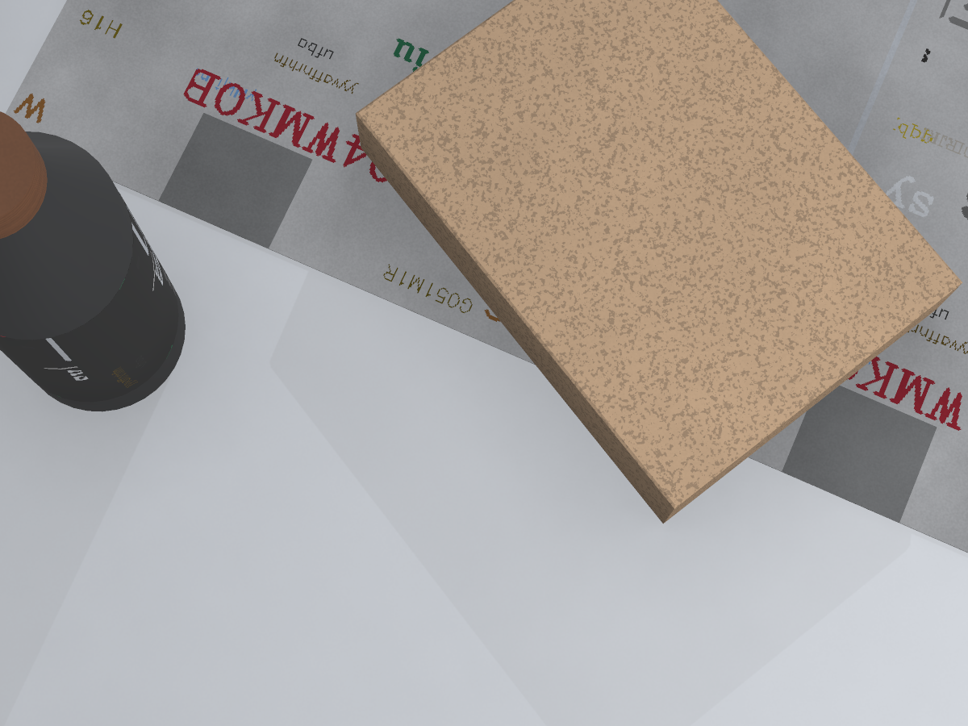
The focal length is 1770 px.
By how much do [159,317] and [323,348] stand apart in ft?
0.207

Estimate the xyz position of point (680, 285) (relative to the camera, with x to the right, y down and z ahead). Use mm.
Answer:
(61, -24, 548)

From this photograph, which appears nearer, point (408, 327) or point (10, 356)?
point (10, 356)

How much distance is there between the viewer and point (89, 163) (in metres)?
0.469

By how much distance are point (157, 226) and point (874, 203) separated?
23.2 cm

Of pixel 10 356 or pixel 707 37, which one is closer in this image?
pixel 10 356

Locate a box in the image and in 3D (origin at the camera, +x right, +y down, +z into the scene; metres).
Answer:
(654, 225), at (0.053, -0.043, 0.553)

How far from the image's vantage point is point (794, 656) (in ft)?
1.822

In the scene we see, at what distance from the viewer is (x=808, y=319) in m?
0.546

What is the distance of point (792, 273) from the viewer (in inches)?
21.63

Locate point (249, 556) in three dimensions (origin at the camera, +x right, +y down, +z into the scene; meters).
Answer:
(-0.074, 0.061, 0.561)

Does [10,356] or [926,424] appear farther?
[926,424]

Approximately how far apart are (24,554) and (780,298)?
25.0cm

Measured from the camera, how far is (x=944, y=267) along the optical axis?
1.806ft

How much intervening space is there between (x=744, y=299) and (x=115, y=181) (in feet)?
0.690

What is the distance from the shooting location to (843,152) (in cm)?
55.9

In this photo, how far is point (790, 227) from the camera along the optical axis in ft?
1.814

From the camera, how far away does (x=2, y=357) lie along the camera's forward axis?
575mm
